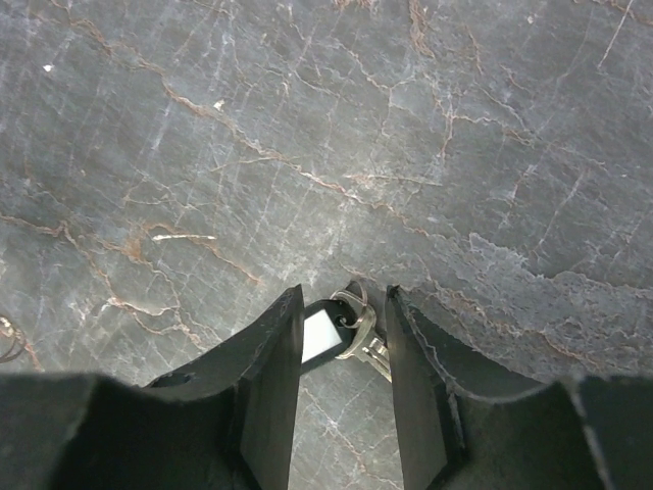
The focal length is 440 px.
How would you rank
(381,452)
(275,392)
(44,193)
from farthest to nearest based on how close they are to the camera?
(44,193)
(381,452)
(275,392)

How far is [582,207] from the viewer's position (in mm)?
137

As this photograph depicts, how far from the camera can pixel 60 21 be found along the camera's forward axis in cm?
22.4

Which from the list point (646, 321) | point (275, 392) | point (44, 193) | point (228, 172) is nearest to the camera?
point (275, 392)

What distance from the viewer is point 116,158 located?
0.211 m

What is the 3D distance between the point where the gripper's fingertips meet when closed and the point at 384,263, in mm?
23

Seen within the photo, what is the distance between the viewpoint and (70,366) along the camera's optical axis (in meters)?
0.223

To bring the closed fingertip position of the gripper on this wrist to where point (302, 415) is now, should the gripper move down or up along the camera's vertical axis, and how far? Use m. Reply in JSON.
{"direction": "down", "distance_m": 0.051}

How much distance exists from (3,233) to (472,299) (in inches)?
9.48

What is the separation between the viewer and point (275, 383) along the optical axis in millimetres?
91

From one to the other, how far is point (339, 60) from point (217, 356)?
12.5 centimetres

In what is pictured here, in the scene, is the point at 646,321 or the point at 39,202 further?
the point at 39,202

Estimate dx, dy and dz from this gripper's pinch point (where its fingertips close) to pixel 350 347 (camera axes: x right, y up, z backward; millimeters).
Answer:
(3, -21, -17)

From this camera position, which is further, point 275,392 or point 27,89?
point 27,89

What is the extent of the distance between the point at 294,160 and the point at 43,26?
0.524 ft

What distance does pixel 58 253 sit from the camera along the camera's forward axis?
226mm

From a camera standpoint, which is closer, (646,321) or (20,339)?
(646,321)

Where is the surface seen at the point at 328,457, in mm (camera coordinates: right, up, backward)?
(1, -83, -172)

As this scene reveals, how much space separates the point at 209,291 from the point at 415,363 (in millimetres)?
127

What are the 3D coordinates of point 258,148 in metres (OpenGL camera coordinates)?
(-0.027, 0.039, -0.182)

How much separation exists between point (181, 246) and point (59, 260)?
7.5 cm

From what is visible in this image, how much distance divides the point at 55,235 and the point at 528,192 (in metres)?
0.219

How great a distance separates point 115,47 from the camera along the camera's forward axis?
0.210m

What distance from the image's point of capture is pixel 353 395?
167 millimetres

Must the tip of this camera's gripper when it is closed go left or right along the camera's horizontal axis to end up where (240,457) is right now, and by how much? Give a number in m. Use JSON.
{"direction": "left", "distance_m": 0.018}

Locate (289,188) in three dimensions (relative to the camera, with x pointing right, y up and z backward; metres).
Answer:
(-0.015, 0.023, -0.177)

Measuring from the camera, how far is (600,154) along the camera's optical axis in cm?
13.5
